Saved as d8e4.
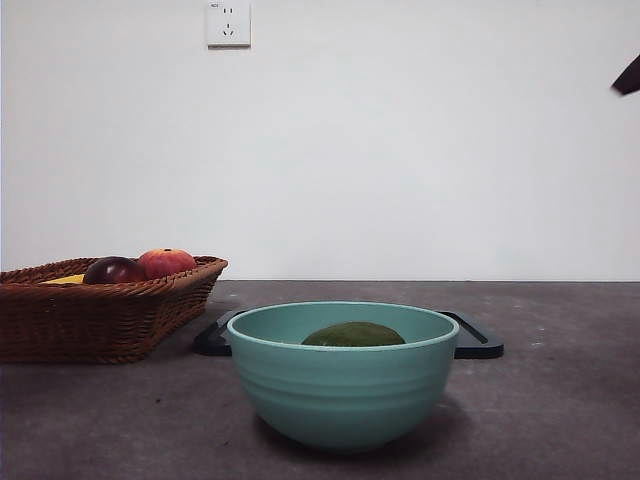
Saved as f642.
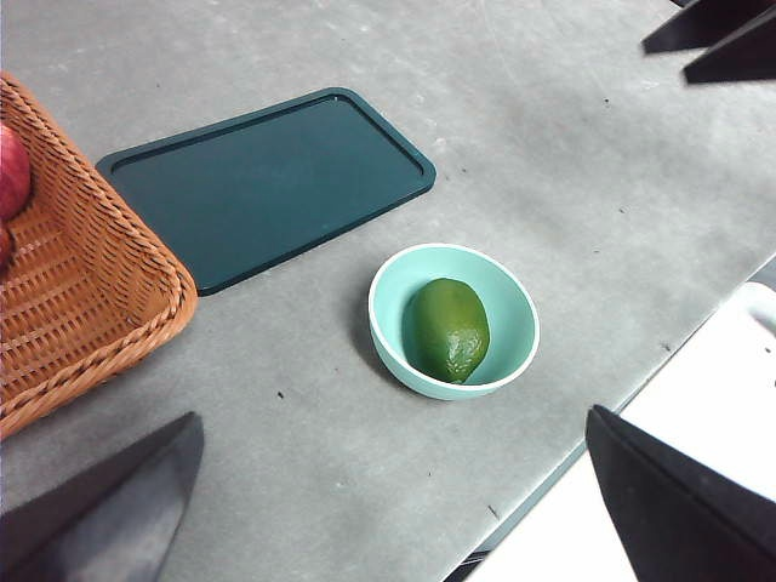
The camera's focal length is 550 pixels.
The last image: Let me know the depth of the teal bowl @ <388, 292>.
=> 409mm
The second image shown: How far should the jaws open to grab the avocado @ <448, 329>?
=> 53mm
